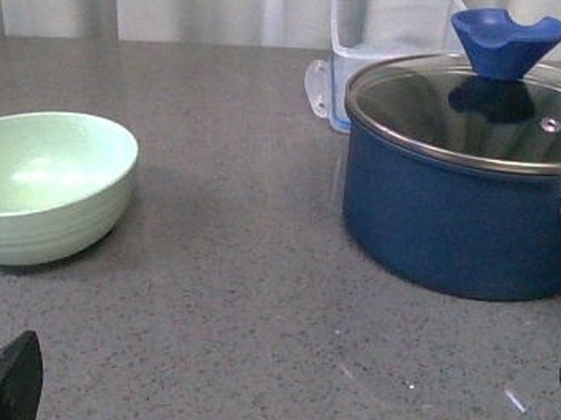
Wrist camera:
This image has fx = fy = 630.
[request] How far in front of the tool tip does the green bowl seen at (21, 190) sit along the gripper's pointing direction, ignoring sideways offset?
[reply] Still 30.8 centimeters.
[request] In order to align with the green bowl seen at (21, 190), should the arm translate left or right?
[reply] Looks like left.
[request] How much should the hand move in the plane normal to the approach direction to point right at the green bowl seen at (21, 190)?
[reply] Shift 16.0 centimeters to the left and 14.0 centimeters down.
